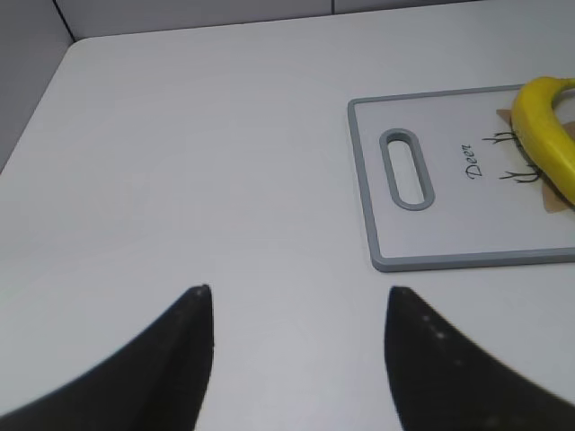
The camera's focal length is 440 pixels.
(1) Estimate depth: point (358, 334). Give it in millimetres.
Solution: Approximately 342 mm.
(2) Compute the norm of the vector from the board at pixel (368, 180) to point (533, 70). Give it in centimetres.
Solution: Approximately 26.5 cm.
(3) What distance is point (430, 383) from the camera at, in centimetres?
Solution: Approximately 8.5 cm.
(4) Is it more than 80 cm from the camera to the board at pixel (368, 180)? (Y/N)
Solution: N.
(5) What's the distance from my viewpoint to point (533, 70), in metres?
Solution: Approximately 0.526 m.
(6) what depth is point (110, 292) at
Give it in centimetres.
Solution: Approximately 38.2 cm.
